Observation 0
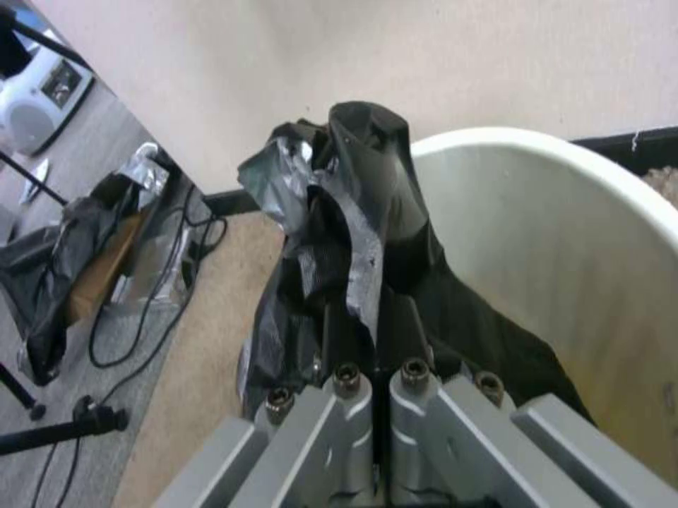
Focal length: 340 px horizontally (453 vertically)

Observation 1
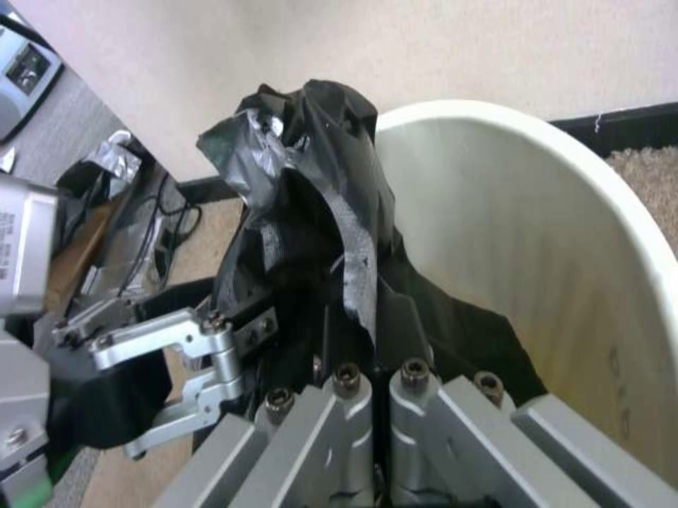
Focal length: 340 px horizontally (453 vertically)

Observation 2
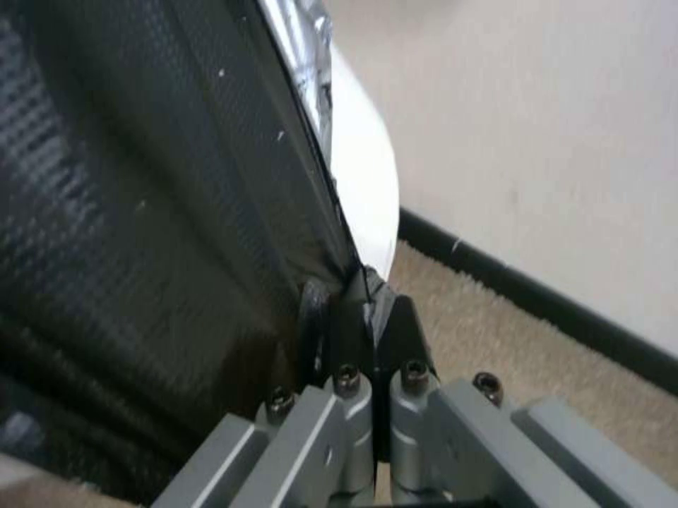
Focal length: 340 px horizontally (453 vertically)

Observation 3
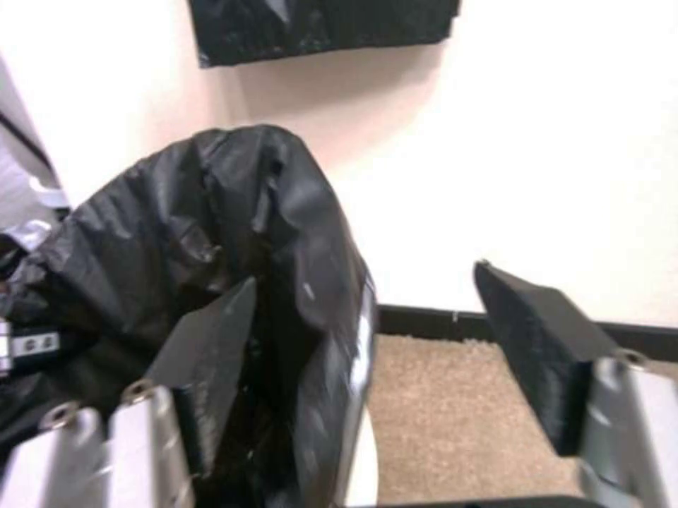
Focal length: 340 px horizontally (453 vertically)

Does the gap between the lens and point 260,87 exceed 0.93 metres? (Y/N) N
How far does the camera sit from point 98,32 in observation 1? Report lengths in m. 0.525 metres
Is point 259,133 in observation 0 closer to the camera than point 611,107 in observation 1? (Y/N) N
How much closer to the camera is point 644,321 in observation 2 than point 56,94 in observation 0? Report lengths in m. 1.193 metres
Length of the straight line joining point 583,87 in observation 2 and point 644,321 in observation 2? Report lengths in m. 0.307 metres
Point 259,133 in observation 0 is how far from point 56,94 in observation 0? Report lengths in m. 1.730 metres
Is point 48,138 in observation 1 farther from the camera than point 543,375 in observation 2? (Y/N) Y
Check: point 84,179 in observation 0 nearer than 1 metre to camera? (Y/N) N
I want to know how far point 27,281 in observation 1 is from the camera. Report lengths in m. 0.141 metres
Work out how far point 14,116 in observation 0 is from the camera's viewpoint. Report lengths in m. 1.672 metres
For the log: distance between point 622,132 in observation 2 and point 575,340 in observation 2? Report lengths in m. 0.269 metres
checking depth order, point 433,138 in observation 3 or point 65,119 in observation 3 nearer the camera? point 433,138 in observation 3
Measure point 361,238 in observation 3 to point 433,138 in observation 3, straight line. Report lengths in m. 0.183 metres
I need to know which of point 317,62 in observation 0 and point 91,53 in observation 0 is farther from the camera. point 91,53 in observation 0
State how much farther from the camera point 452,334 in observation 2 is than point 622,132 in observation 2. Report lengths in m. 0.175 metres
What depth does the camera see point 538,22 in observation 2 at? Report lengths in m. 0.369 metres
